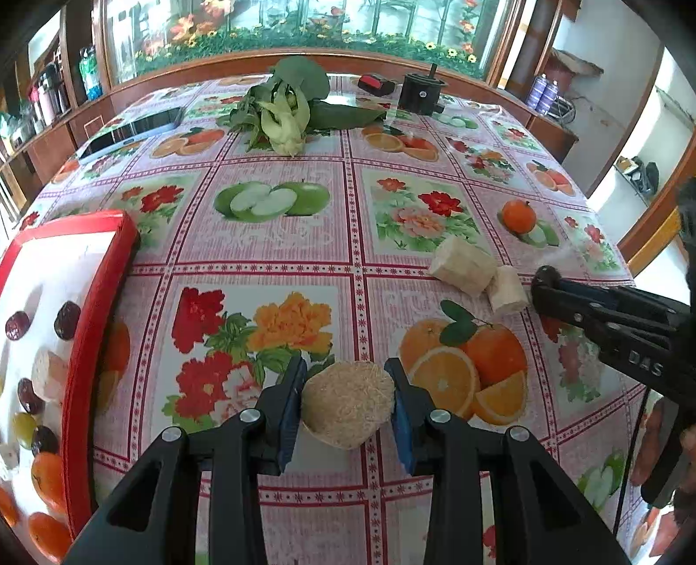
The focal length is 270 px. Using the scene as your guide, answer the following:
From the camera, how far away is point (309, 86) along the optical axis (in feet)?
0.86

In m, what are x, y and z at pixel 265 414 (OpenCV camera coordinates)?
(-0.026, 0.042, 0.076)

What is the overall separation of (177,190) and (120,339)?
13.4cm

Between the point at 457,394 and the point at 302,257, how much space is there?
0.12m

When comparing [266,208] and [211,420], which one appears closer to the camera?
[211,420]

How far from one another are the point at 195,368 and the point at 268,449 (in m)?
0.07

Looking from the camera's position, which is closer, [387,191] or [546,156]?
[387,191]

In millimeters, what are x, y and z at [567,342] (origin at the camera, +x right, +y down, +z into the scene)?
(170, 44, 155)

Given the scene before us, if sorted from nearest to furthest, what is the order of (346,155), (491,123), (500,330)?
(500,330) < (346,155) < (491,123)

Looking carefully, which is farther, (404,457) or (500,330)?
(500,330)

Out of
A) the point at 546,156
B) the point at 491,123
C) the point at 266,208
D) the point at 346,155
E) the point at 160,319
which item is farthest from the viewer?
the point at 491,123

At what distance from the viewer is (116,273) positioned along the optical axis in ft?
0.39

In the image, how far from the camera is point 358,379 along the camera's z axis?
96 mm

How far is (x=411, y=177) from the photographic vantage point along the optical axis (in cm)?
22.9

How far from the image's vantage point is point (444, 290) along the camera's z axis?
6.42 inches

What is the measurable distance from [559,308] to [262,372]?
0.18 meters

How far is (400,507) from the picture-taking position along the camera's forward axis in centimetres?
9.2

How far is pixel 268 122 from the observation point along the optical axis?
0.21 meters

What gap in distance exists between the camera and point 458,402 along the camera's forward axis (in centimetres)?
12.5

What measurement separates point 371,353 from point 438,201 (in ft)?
0.48

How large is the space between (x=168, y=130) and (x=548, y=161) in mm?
565

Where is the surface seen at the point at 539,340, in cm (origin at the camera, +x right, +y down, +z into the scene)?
(13.5, 3.9, 15.3)

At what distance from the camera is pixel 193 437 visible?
0.215 ft
